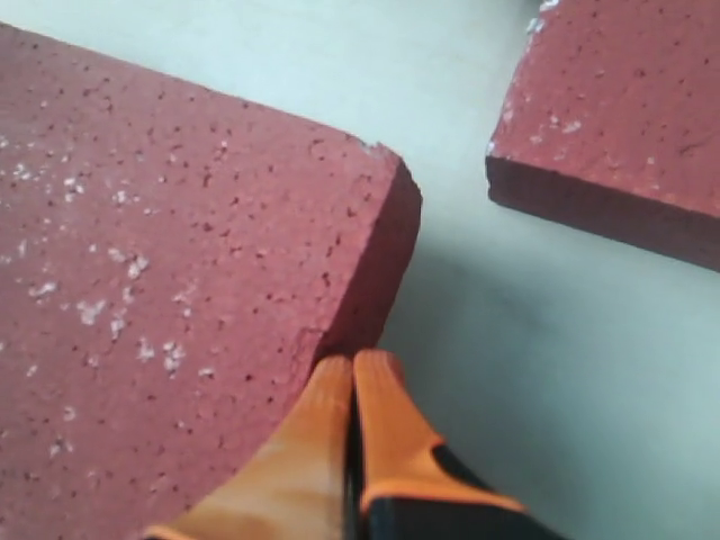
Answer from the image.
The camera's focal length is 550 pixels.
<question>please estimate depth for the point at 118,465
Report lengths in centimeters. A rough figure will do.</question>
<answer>12 centimeters</answer>
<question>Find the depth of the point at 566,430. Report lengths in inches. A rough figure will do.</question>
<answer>7 inches</answer>
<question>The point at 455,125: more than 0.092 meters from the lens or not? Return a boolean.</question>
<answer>True</answer>
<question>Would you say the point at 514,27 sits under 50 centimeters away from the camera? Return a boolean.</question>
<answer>True</answer>
